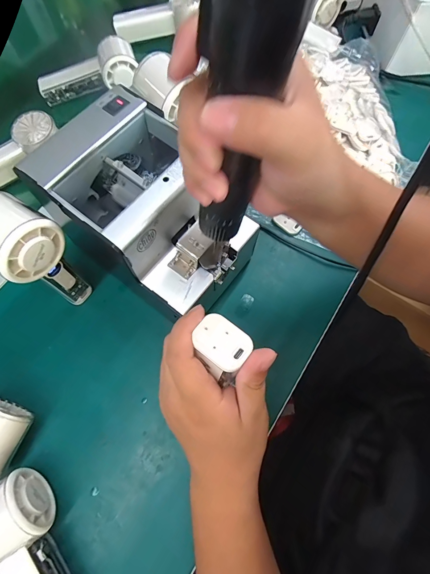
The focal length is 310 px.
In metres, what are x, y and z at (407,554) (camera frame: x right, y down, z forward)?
(0.119, 0.165, 0.193)

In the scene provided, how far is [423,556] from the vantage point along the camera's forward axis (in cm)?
18.5

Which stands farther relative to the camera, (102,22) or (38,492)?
(102,22)

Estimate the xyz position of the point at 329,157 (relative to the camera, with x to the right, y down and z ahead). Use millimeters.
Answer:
(63, -72, 173)

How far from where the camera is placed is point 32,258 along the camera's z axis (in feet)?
0.825

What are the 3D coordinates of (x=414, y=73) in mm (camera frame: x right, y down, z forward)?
(296, -317, 465)

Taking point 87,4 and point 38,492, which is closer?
point 38,492

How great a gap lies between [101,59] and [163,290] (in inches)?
15.33

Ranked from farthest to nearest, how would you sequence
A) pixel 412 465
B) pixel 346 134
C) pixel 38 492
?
pixel 346 134 > pixel 38 492 > pixel 412 465

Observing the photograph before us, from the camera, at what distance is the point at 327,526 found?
26.8cm

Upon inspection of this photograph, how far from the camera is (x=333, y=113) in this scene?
1.418 feet

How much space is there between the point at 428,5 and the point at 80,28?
2.390ft

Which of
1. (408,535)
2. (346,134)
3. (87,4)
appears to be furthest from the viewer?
(87,4)

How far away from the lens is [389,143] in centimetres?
42.4

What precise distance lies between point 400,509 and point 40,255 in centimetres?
33.0

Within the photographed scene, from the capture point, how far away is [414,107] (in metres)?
0.492

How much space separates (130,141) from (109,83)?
0.775 ft

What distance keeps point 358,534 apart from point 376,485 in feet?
0.128

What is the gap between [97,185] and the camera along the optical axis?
31.9 centimetres

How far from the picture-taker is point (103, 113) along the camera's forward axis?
27.8 centimetres

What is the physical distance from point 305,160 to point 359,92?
0.401m

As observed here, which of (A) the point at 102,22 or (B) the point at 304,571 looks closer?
(B) the point at 304,571

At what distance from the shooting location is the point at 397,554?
19.8 cm
